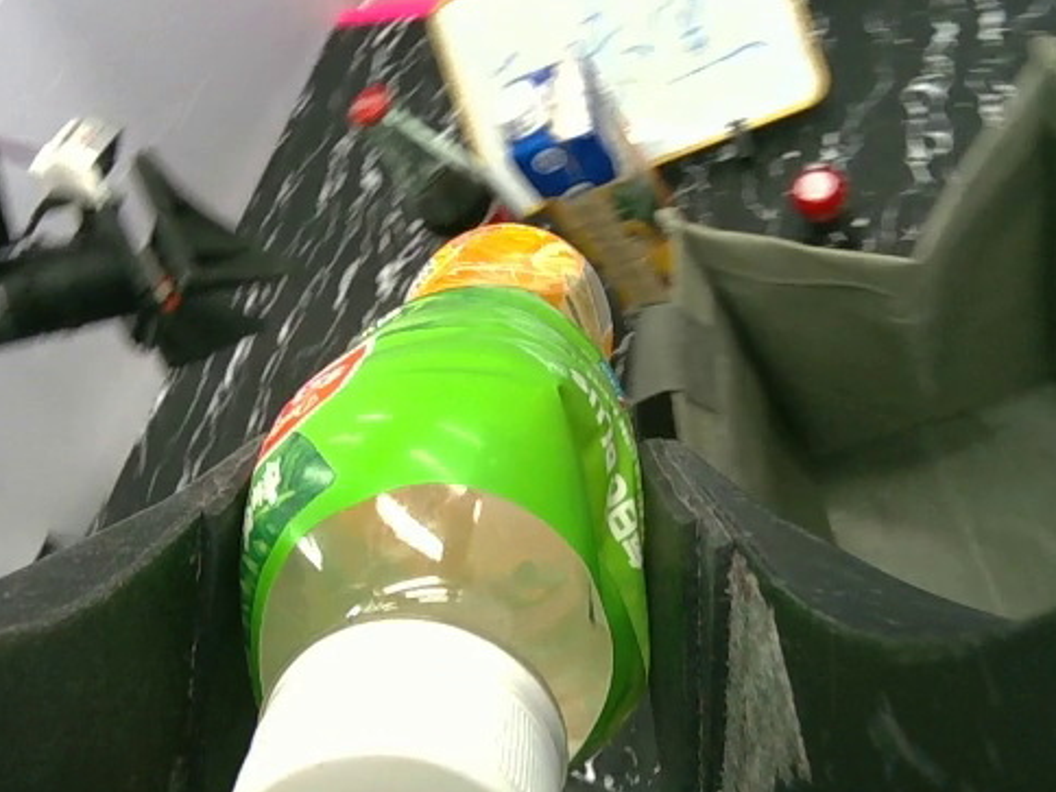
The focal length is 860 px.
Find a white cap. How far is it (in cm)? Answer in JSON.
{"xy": [411, 747], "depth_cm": 7.4}
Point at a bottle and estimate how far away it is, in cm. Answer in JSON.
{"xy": [444, 590], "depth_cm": 9.4}
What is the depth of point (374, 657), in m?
0.081
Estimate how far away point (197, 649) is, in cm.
8.9
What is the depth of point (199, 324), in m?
0.610
